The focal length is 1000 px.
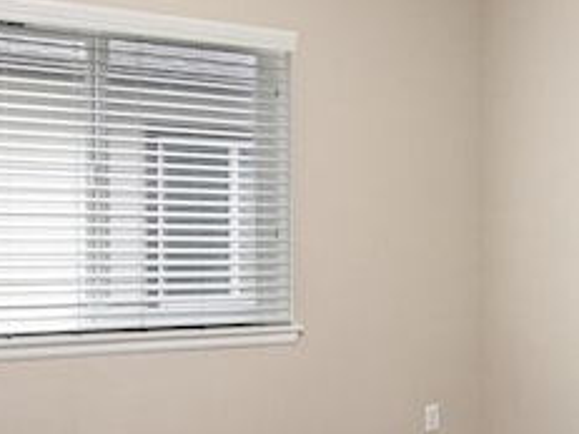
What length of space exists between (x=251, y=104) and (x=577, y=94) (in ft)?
4.56

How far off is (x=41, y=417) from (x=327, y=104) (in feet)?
5.75

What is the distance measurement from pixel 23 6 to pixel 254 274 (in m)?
1.37

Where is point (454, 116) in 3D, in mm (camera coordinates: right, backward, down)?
(773, -4687, -464)

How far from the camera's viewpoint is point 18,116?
367 centimetres

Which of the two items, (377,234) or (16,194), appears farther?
(377,234)

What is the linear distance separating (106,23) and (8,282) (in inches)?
40.6

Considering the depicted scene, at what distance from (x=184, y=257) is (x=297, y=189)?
577mm

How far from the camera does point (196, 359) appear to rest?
398cm

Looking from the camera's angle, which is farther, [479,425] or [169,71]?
[479,425]

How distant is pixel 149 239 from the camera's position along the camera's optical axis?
3.91 m

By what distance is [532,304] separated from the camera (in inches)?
176

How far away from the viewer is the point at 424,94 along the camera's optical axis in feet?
15.1

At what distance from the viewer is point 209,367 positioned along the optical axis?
401 cm

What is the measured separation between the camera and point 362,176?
4.40 m

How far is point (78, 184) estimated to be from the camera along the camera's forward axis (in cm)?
377

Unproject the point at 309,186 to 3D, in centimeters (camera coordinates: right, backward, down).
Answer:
(9, -427, -12)

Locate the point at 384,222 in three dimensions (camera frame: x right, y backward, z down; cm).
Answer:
(43, -446, 3)

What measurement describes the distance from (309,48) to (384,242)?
905 mm

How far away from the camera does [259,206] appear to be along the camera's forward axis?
418 cm
